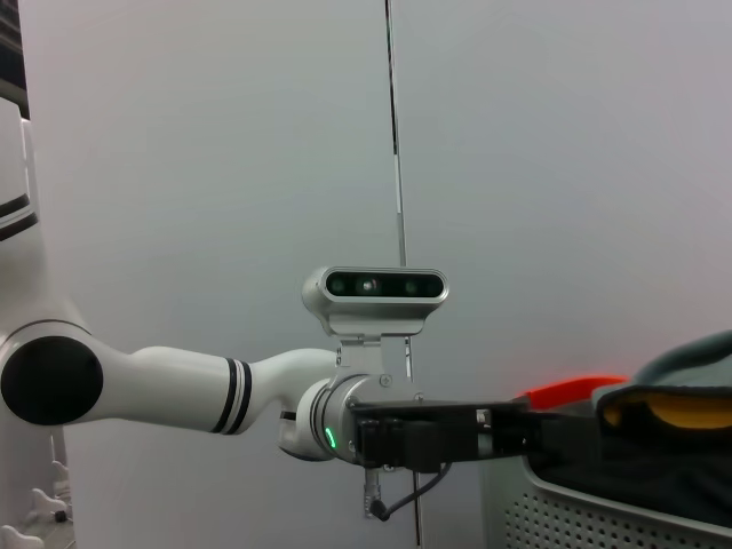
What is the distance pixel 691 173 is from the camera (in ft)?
2.42

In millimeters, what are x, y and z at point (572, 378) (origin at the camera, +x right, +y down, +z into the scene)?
(213, 109, 745)

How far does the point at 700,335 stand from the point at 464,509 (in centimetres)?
31.4

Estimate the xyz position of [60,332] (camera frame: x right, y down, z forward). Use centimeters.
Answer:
(-19.1, 3.4, 42.5)

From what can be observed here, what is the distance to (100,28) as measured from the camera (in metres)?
0.71

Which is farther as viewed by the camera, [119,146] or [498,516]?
[119,146]

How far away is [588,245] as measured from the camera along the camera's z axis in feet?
2.41

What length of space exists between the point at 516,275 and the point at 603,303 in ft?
0.33

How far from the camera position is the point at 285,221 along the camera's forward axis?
0.70 meters

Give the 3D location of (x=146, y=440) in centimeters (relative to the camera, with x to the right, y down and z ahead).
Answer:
(-22.8, 16.6, 70.2)

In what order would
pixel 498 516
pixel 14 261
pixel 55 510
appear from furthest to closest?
1. pixel 55 510
2. pixel 498 516
3. pixel 14 261

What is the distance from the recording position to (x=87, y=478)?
0.70 metres

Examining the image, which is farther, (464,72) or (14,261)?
(464,72)

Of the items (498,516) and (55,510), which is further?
(55,510)

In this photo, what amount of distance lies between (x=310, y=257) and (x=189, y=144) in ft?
0.55

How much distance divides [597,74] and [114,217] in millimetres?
518

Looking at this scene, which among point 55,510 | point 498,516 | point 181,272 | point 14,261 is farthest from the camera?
point 55,510

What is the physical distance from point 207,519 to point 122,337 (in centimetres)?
20.4

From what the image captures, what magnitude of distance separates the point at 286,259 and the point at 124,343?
18.7cm

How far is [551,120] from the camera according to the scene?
0.72 meters

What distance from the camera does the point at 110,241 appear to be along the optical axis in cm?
71.0

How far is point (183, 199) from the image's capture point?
2.302 feet

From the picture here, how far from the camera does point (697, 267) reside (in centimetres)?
74.4
